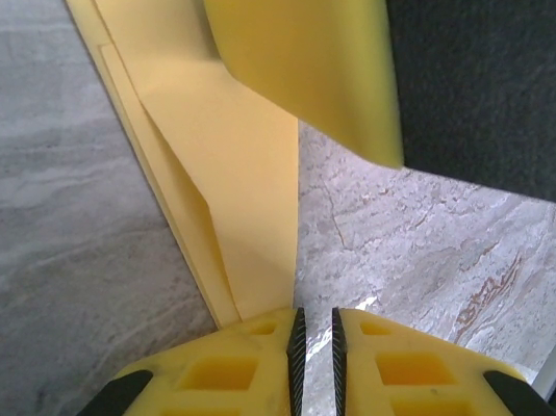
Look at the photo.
1. how far is the paper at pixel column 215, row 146 away from the gripper tips
Report lengths in cm. Tell me briefly.
Something like 4.8 cm.
